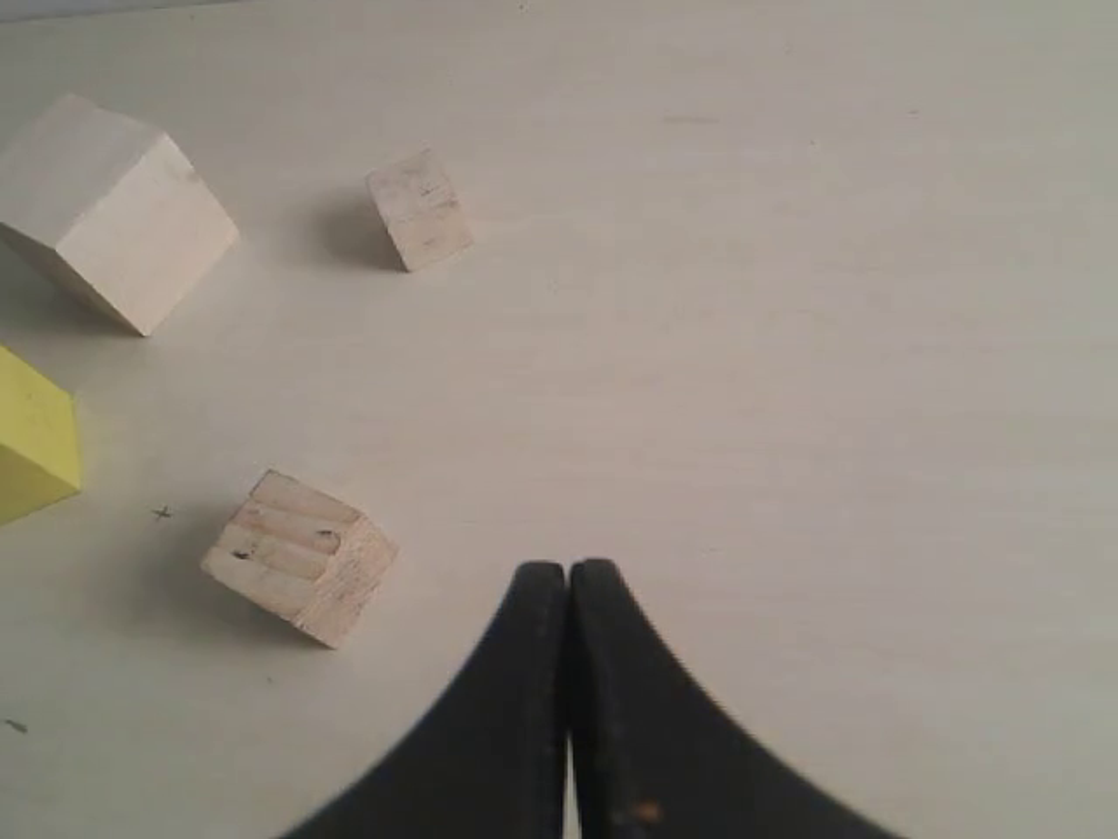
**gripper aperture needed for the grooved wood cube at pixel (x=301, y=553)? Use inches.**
2.7 in, roughly.

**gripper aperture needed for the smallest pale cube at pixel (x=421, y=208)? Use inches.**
1.6 in, roughly.

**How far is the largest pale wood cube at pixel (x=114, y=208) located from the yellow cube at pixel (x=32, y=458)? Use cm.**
About 12.7 cm, straight-line.

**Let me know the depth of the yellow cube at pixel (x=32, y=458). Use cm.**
I'd estimate 40.4 cm.

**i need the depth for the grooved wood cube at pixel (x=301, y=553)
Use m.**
Depth: 0.347 m.

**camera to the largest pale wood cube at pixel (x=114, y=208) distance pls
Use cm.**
Its depth is about 43.0 cm.

